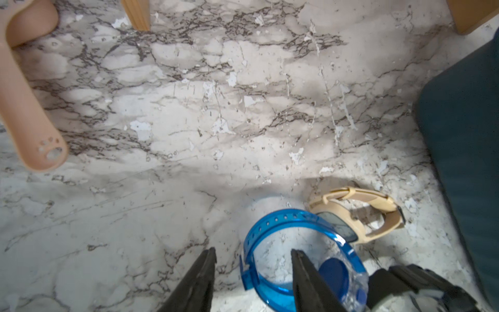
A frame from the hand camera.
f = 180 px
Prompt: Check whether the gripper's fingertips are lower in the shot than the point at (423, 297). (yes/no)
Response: No

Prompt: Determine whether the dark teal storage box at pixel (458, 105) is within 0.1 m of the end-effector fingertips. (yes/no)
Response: No

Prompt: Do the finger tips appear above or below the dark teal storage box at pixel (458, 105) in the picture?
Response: Below

